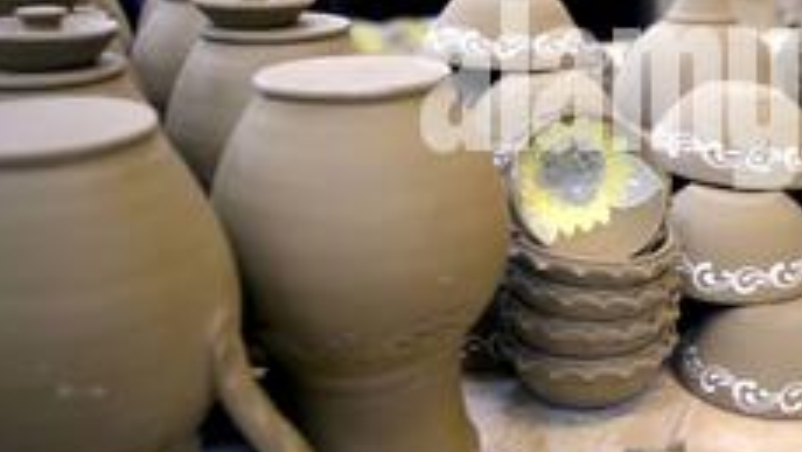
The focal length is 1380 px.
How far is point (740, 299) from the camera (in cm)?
109.1
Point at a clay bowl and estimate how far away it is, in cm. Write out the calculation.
Location: (586, 331)
Edges: (506, 327), (670, 334)
Size in pixels = sqrt((670 - 506)^2 + (334 - 327)^2) = 164 px
Actual size ≈ 12.5 cm
Depth = focal length * actual size / size in pixels = 1380 * 12.5 / 164 = 105.2 cm
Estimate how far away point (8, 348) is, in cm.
76.0
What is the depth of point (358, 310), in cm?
88.5
